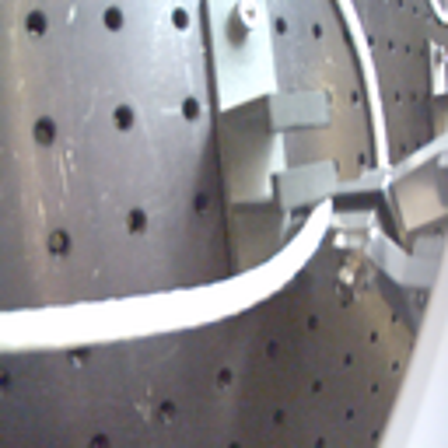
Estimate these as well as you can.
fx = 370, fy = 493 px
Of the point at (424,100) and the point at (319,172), the point at (319,172) is higher.
